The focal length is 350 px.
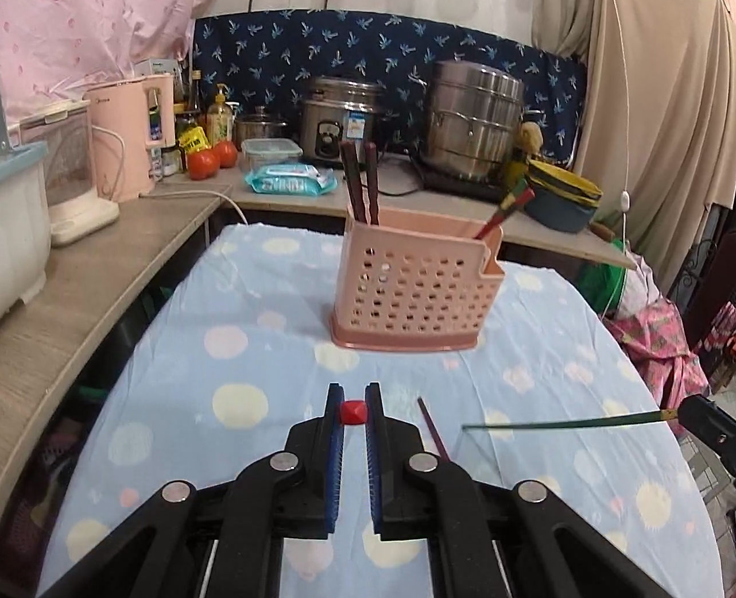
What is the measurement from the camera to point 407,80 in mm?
1050

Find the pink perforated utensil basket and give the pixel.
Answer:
(411, 296)

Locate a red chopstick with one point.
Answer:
[353,412]

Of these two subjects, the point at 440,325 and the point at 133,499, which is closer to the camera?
the point at 133,499

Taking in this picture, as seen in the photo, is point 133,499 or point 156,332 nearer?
point 133,499

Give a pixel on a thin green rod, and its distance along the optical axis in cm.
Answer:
(566, 424), 33.3 cm

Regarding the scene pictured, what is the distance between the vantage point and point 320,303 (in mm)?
452

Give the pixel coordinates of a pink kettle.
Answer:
[130,141]

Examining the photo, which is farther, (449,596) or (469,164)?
(469,164)

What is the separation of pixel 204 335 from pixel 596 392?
1.630 feet

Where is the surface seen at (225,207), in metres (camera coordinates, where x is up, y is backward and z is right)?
(0.191, -0.676, -0.294)

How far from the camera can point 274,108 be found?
112.2 centimetres

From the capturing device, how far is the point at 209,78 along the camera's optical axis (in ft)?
3.338

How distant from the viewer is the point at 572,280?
3.126 ft

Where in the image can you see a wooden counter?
[20,365]

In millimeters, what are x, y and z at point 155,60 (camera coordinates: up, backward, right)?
(763, -779, -665)

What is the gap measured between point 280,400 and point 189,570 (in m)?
0.282

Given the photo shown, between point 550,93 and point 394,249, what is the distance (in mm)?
1152

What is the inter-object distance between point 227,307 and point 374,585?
0.342m

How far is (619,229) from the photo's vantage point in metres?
1.229

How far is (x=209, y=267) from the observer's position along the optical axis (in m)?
0.478

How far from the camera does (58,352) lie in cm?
24.3
